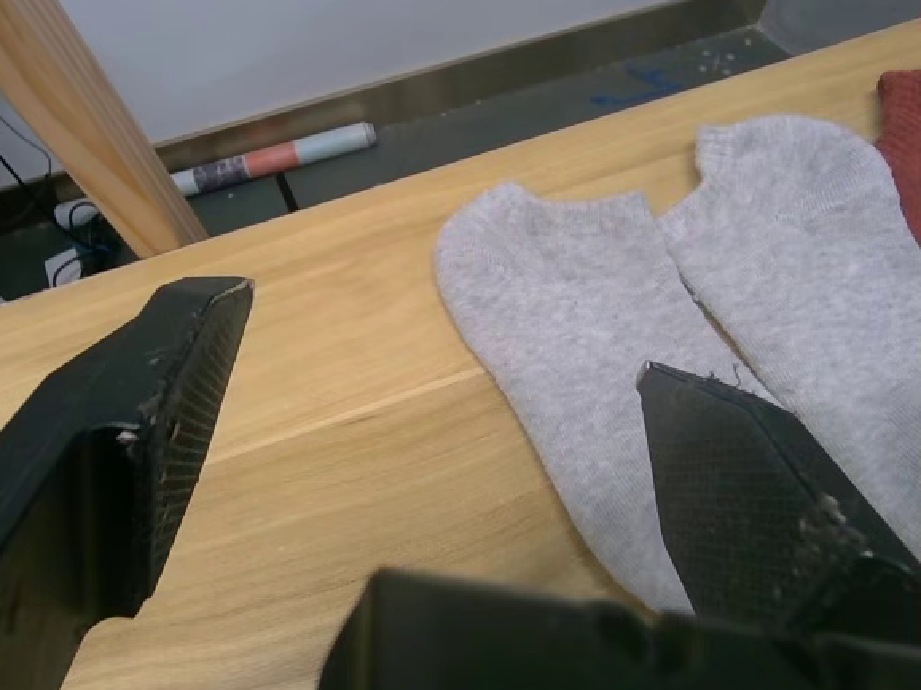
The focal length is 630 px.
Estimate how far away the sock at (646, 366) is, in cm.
21.7
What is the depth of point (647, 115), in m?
0.28
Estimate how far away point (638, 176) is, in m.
0.26
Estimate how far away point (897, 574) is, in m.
0.06
